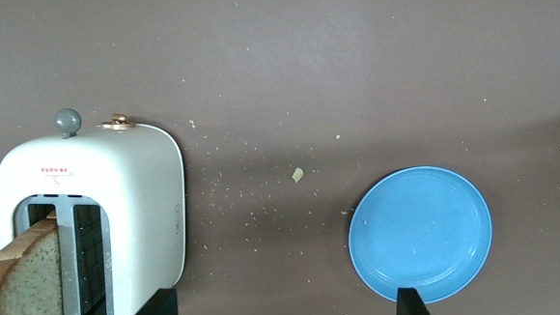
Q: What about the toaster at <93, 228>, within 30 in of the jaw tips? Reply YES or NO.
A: YES
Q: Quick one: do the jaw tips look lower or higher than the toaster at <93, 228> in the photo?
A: lower
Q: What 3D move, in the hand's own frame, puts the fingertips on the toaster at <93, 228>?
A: 8.4 in left, 1.3 in down and 8.4 in forward
